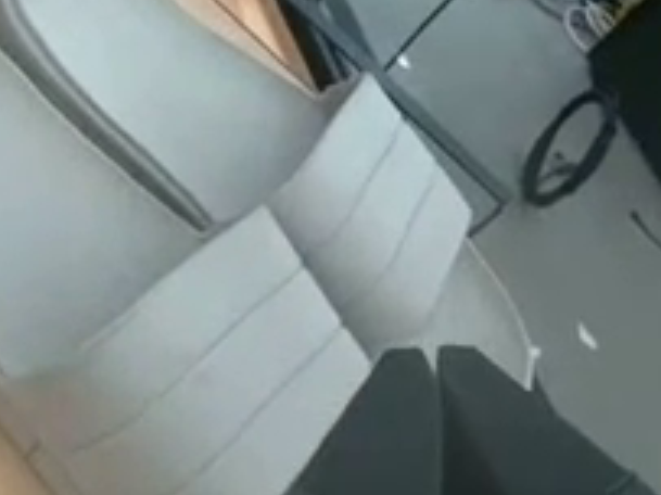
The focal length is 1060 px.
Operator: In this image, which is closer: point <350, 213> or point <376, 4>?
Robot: Going with point <350, 213>.
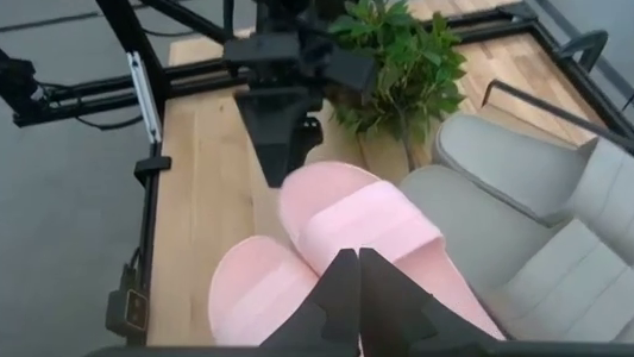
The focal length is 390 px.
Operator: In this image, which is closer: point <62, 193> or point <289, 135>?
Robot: Going with point <289, 135>.
